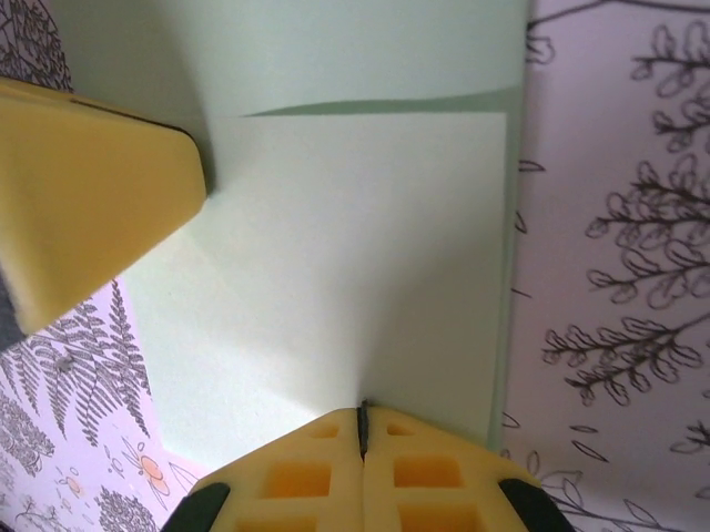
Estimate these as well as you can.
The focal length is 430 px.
- depth of point 113,213
Use millimetres. Roughly is fine. Format: JSON
- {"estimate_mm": 70}
- distance camera point 269,182
Use millimetres. Roughly is fine. Format: JSON
- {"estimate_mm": 83}
- Give the depth of point 175,310 relative to the camera. Use millimetres. Roughly is fine. Format: JSON
- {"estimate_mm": 112}
